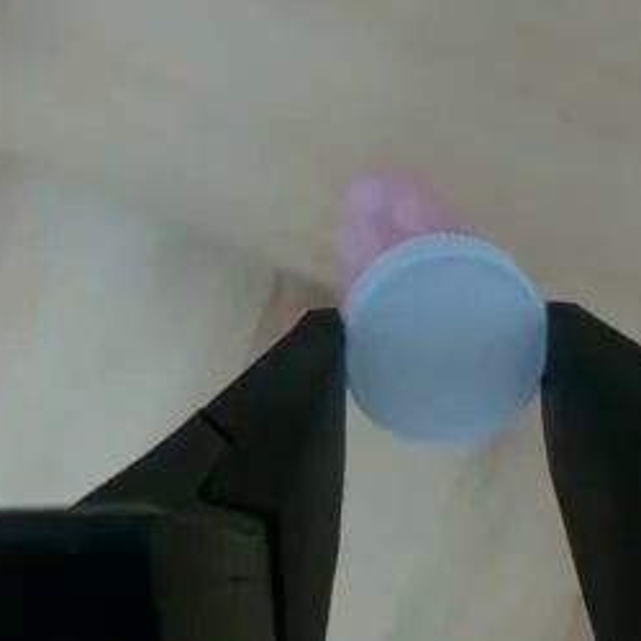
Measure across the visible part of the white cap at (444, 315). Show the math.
Real span ~ 2.6 cm
Edge pixels: (444, 234), (444, 439)
Apparent span = 439 - 234 = 205 px
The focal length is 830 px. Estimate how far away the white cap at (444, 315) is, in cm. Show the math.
Depth = focal length * real span / apparent span = 830 * 2.6 / 205 = 10.5 cm
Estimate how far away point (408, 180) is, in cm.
19.6
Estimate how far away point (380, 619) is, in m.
0.248
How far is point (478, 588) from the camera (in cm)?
25.0
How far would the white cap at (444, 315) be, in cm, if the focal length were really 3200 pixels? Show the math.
Depth = focal length * real span / apparent span = 3200 * 2.6 / 205 = 40.6 cm
